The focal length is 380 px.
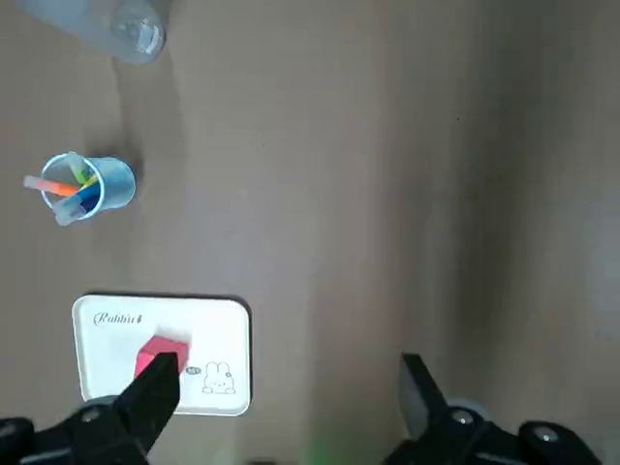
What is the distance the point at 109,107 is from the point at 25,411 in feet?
1.905

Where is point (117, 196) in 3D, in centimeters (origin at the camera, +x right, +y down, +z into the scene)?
(-29.3, -6.3, 56.5)

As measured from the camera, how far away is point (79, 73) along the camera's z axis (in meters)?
0.573

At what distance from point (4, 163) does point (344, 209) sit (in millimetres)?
555

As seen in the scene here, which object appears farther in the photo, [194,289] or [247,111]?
[194,289]

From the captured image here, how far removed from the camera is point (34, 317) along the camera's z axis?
0.656m

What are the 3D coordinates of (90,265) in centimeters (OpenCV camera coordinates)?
(-37.6, 4.8, 63.4)

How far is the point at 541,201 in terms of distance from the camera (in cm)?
59.2

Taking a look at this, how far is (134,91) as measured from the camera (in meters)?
0.576

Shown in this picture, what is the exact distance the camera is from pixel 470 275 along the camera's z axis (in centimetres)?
61.9

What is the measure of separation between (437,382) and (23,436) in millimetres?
672

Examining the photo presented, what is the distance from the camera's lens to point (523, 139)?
1.883 feet

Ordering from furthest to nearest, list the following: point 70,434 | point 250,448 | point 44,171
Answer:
point 250,448 → point 44,171 → point 70,434

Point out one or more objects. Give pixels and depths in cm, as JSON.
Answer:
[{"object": "red block", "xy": [169, 344], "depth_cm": 64.0}]

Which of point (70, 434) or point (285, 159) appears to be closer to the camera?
point (70, 434)

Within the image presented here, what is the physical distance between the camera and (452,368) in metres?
0.654

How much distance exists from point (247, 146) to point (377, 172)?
0.207m

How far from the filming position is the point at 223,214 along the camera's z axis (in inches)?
24.04
